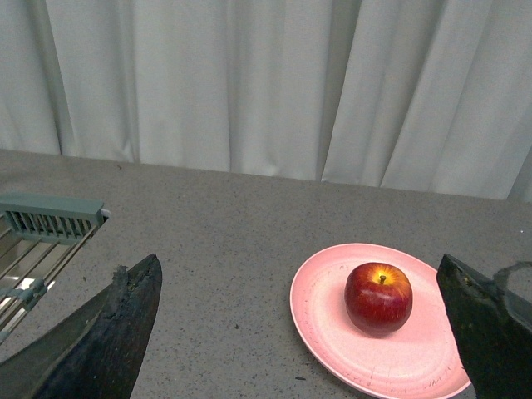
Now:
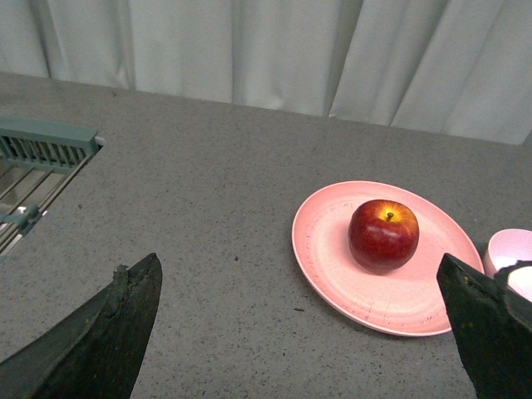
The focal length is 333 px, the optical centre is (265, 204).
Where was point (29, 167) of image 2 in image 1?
[36, 239]
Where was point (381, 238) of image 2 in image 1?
[376, 302]
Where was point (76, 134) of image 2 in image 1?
[83, 207]
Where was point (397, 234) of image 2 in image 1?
[391, 297]
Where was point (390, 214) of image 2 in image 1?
[382, 277]
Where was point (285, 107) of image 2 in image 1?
[280, 173]
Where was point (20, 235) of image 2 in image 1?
[24, 310]
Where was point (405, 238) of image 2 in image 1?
[398, 300]
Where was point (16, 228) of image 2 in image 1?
[21, 303]
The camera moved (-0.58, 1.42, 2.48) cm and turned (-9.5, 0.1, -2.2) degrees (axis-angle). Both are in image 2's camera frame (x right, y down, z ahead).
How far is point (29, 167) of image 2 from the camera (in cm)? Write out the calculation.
Same point in image 1: (36, 239)
Lens distortion: small
Without the rotation = (36, 239) rotated by (9.5, -0.1, 2.2) degrees = (35, 175)
Disparity in y = 175 - 167 = 8 px, too small to triangulate
Depth by eye ≈ 61.2 cm
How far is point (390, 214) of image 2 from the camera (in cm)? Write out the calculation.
Same point in image 1: (382, 277)
Lens distortion: small
Without the rotation = (382, 277) rotated by (9.5, -0.1, 2.2) degrees = (377, 225)
Disparity in x = 377 - 390 = -13 px
Pixels from centre = 377 - 265 = 112 px
Depth = (focal length * move right - pixels from centre * move ahead) / disparity = (333 * (-0.58) - 112 * 2.48) / (-13) = (-193.14 - 277.76) / (-13) = -470.9 / (-13) = 36.2 cm
